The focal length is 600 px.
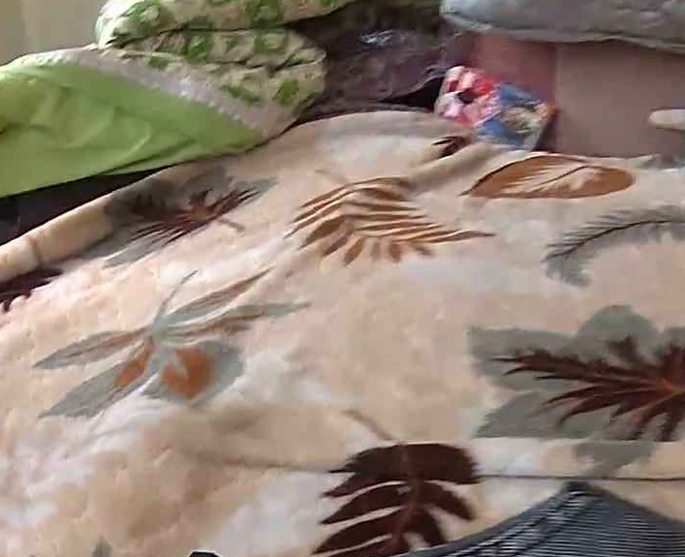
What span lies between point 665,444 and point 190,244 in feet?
1.19

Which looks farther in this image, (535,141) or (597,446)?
(535,141)

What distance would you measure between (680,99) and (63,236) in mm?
608

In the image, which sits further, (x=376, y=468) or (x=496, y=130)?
(x=496, y=130)

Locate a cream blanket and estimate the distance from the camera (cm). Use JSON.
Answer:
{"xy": [374, 327], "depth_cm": 33.5}

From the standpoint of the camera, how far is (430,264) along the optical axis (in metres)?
0.39

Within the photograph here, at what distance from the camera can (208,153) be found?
0.54 meters

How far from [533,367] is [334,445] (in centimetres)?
11.2

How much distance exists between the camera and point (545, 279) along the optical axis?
0.37 m

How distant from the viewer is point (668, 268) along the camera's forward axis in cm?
36.8

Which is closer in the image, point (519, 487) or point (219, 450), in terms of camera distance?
point (519, 487)

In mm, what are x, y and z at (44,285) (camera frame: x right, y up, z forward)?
(-243, 5, 439)

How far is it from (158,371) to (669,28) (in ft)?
1.72

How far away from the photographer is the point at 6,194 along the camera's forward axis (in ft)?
1.63

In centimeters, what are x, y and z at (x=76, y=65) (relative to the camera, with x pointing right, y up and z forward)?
(-24.9, 20.1, 48.2)

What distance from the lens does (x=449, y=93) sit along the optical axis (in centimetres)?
62.8

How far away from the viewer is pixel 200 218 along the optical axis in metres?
0.50

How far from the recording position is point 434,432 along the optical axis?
26.1 cm
